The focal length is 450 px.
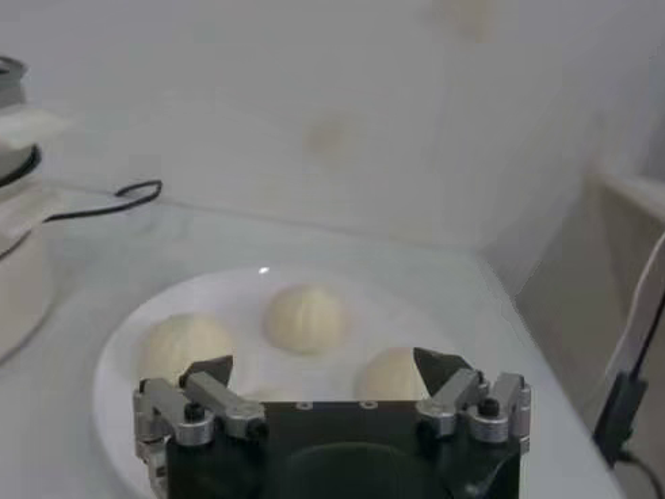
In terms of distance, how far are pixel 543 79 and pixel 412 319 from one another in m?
0.36

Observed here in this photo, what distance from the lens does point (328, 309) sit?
18.21 inches

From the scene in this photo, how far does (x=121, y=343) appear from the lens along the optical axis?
1.230 ft

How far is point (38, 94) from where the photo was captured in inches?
24.44

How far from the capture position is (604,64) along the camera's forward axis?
1.908 ft

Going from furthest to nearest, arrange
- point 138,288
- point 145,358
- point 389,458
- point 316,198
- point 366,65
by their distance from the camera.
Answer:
1. point 316,198
2. point 366,65
3. point 138,288
4. point 145,358
5. point 389,458

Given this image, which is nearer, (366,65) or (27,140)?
(27,140)

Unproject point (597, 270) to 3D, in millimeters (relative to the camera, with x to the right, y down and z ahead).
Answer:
(406, 32, 705)

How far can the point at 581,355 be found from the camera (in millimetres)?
768

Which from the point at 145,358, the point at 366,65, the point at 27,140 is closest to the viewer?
the point at 27,140

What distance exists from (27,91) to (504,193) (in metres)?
0.70

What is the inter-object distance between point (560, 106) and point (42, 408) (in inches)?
26.32

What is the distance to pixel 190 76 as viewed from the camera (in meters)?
0.60

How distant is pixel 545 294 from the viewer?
72.4cm

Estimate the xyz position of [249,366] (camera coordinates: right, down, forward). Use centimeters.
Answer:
(-7.7, 10.9, 41.0)

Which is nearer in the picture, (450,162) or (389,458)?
(389,458)

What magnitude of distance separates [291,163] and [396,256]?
0.703 feet

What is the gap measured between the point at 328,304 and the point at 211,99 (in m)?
0.34

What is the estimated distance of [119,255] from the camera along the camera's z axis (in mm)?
557

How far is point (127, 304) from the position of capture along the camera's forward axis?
46.9 cm

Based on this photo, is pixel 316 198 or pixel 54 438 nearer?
pixel 54 438

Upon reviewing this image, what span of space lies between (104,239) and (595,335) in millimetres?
772

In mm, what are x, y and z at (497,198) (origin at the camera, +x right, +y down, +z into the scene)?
(238, -73, 661)
